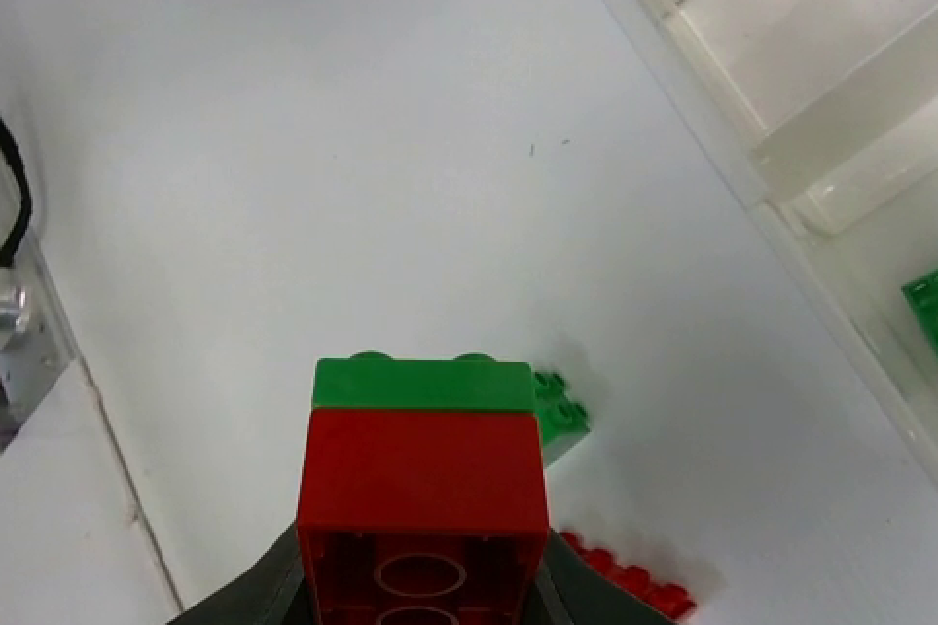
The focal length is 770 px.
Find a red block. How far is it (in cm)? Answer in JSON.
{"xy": [425, 505], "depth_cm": 9.6}
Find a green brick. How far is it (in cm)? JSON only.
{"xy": [368, 380], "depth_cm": 10.9}
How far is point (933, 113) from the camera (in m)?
0.243
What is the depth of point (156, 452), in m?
0.486
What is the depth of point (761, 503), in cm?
27.9
